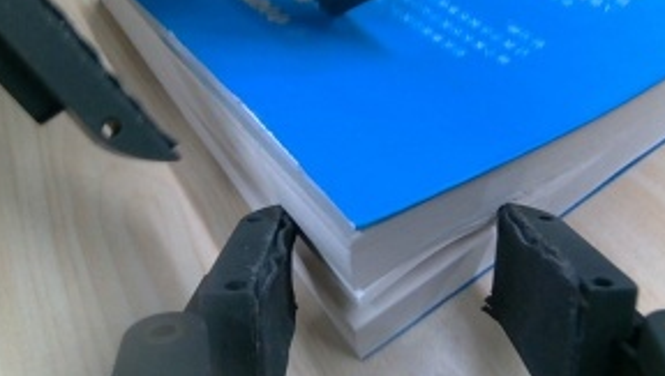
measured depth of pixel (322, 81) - 10.3 cm
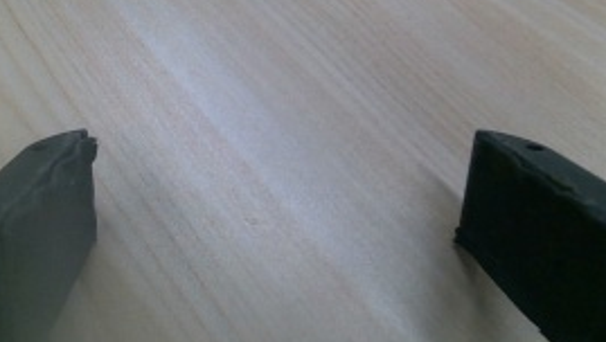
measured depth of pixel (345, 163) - 11.1 cm
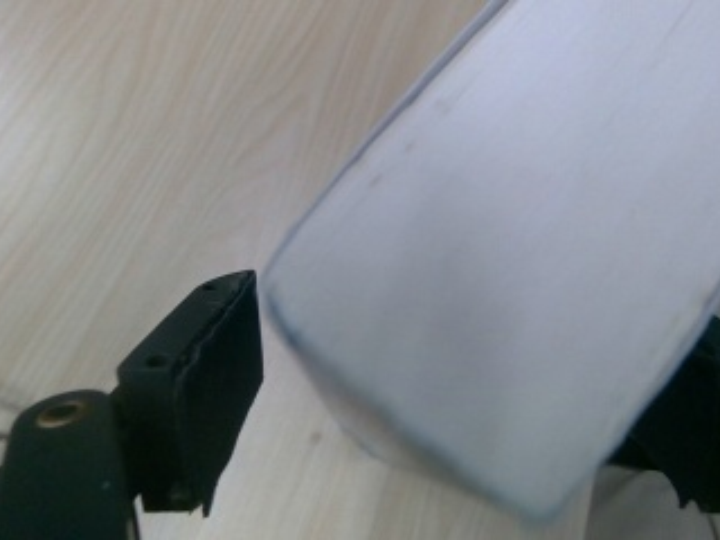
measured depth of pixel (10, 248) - 28.7 cm
